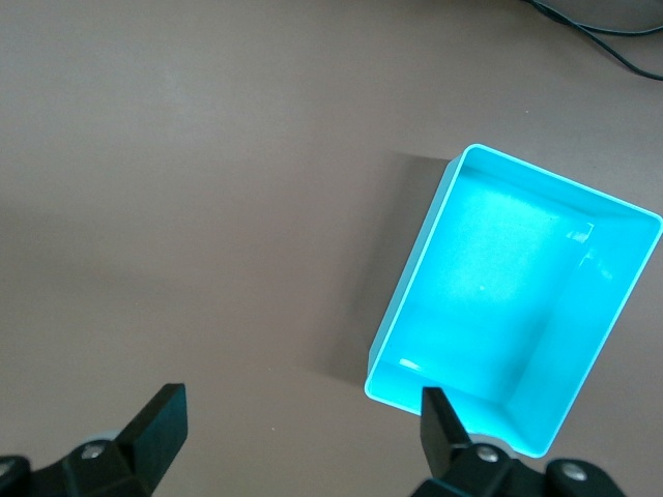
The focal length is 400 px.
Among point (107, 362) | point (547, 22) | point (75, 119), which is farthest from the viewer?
point (107, 362)

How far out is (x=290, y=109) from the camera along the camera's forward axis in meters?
0.537

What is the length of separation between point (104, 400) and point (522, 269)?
65.1 centimetres

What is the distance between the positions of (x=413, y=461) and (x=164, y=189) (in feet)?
1.789

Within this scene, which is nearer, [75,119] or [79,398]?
[75,119]

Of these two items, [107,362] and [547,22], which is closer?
[547,22]

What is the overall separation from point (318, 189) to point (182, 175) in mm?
190

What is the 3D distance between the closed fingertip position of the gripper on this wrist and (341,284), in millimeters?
408

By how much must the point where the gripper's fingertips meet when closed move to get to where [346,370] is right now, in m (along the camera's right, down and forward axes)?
(0.029, 0.117, 0.426)

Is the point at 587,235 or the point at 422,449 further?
the point at 422,449

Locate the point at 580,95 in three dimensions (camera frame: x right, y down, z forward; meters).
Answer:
(0.325, -0.203, 0.523)

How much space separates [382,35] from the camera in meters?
0.519

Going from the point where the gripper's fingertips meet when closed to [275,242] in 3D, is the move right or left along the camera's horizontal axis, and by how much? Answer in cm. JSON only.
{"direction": "left", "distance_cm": 7.2}

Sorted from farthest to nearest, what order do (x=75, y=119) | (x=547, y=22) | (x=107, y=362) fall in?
(x=107, y=362), (x=75, y=119), (x=547, y=22)

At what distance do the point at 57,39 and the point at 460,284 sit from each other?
2.102 ft

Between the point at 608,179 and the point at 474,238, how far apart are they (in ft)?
0.639

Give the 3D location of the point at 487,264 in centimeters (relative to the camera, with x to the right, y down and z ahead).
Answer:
(21.4, 2.0, 55.8)

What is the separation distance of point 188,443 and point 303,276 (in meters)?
0.322

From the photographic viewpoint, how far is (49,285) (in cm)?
58.4

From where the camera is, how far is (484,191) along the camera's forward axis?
21.38 inches

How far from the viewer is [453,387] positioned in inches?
23.12

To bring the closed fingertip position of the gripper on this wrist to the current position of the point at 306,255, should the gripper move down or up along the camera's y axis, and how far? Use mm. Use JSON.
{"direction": "up", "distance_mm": 53}

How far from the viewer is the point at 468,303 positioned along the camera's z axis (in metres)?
0.567

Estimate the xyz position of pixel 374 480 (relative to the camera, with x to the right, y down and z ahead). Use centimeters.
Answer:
(6.3, 35.7, 61.6)

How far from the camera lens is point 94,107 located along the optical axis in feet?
1.784

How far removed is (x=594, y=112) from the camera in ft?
1.724

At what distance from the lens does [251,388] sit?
0.599 metres
